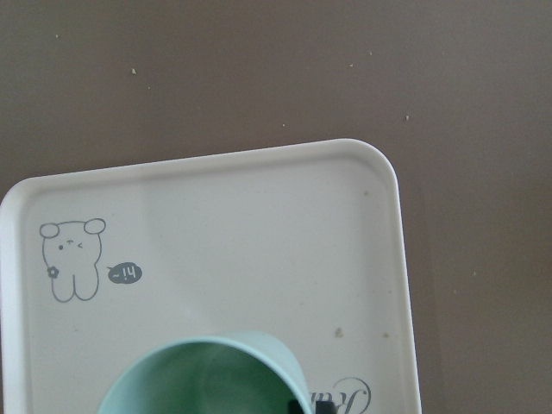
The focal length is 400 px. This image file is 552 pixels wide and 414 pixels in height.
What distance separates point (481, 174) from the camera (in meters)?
0.256

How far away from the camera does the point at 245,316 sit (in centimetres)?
28.2

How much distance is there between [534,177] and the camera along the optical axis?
25.0cm

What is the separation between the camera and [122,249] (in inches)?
12.00

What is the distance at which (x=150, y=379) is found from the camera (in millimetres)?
197

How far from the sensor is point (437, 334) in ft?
0.842

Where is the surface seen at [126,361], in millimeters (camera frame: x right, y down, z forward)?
(-114, 118, 300)

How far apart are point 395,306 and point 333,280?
0.142 ft

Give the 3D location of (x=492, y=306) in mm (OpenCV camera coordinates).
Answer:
(136, 64, 251)

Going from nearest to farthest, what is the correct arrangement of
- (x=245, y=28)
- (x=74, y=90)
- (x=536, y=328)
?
(x=536, y=328) → (x=245, y=28) → (x=74, y=90)

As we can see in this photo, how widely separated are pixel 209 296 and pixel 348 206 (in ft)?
0.388

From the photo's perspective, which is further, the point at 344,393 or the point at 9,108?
the point at 9,108

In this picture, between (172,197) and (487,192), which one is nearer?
(487,192)

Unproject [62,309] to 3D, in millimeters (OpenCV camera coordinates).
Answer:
(-169, 81, 313)

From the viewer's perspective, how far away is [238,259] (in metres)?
0.285

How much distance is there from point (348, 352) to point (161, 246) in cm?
15.3

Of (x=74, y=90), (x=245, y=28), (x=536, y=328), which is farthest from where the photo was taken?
(x=74, y=90)

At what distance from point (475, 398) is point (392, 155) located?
0.163 metres

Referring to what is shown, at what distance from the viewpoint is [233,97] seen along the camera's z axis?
0.294 m

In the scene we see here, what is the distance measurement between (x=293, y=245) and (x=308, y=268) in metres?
0.019

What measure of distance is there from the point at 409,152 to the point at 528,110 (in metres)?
0.076

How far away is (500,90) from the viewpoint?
0.840 ft

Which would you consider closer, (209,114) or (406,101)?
(406,101)
